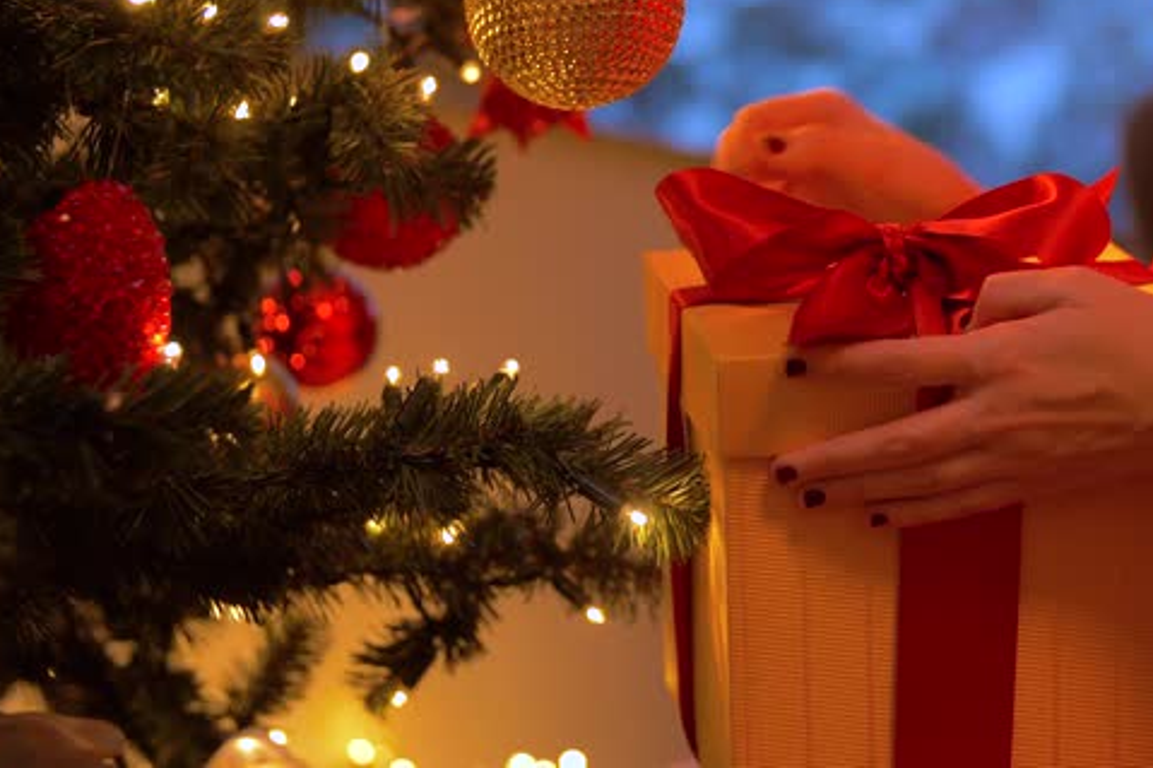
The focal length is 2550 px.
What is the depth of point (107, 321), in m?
0.926
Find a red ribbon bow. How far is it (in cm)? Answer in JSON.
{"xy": [879, 256], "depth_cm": 97.0}
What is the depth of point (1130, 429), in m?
0.926
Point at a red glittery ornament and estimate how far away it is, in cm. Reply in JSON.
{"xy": [97, 285], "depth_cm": 92.6}
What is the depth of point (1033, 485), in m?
0.941
